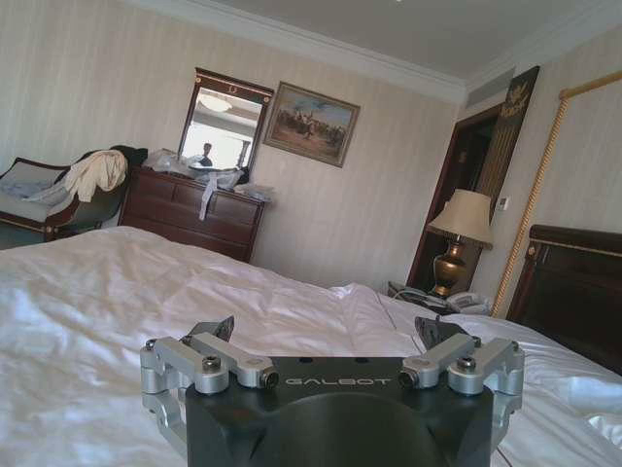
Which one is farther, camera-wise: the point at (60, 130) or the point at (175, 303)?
point at (60, 130)
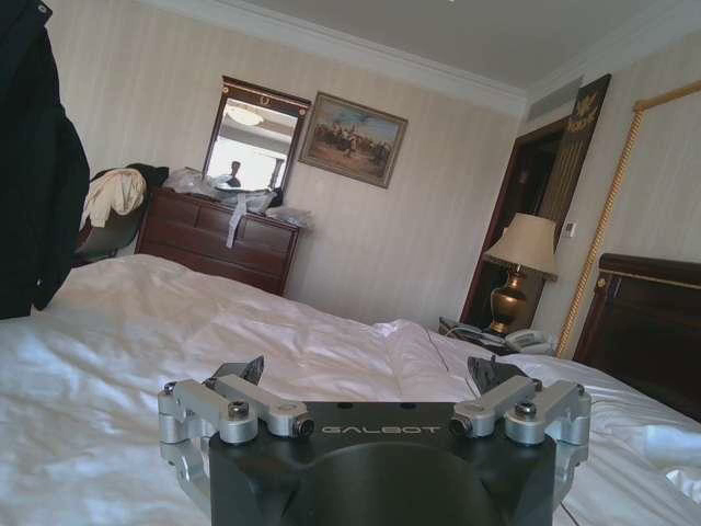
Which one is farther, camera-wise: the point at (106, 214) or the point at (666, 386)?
point at (106, 214)
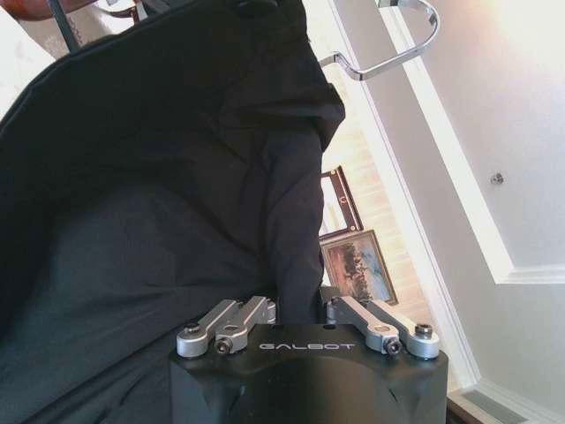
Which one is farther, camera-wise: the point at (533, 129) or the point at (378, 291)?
point at (378, 291)
